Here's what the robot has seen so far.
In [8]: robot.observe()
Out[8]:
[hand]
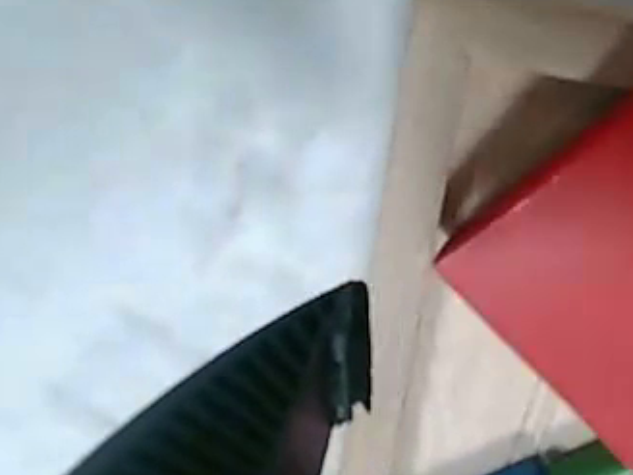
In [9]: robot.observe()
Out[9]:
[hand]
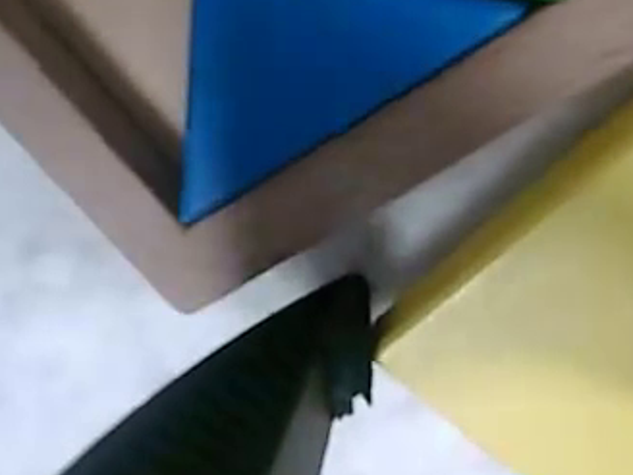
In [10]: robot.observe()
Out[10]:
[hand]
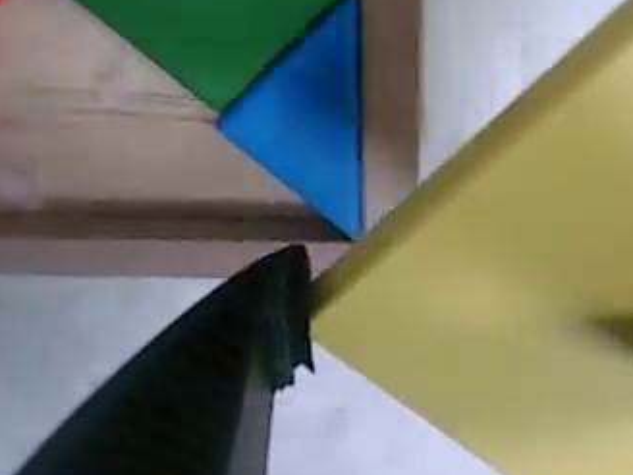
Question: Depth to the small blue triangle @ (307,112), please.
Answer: 14.1 centimetres

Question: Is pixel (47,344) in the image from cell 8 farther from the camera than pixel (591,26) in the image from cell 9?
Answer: yes

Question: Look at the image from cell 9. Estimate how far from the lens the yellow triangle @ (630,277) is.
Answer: 9.8 centimetres

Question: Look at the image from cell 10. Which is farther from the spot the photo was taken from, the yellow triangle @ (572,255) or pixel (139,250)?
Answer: pixel (139,250)

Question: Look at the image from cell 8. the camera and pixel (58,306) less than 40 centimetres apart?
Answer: yes

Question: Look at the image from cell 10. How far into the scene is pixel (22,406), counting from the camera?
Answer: 20.9 centimetres

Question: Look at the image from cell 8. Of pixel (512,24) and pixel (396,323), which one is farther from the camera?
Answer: pixel (396,323)

